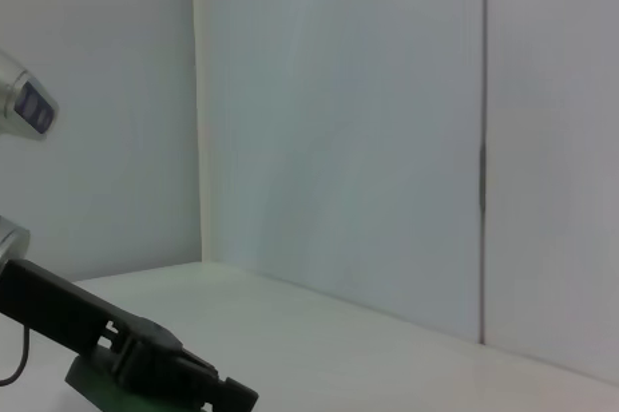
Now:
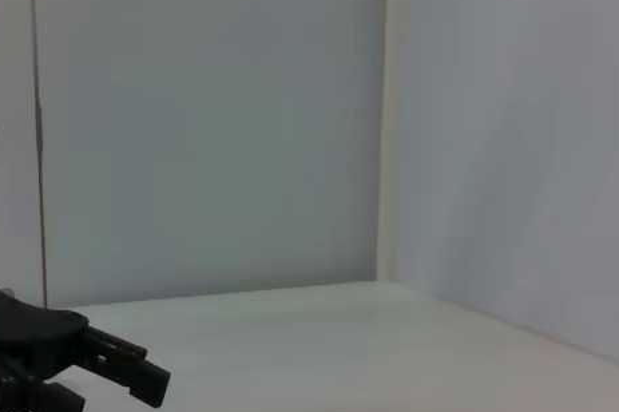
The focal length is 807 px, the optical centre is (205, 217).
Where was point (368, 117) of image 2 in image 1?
[184, 103]
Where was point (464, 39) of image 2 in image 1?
[264, 26]
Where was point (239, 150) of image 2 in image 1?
[58, 142]
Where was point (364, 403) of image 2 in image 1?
hidden
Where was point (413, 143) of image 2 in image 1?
[228, 127]
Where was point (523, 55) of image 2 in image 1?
[315, 40]
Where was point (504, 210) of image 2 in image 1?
[310, 186]
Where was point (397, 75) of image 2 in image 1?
[209, 62]
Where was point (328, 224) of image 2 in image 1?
[153, 210]
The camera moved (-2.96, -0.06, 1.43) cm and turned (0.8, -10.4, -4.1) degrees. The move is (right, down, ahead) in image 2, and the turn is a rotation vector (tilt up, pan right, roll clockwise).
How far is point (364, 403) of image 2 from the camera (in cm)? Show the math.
Match in image 1: hidden, so can't triangulate
Depth: about 59.8 cm
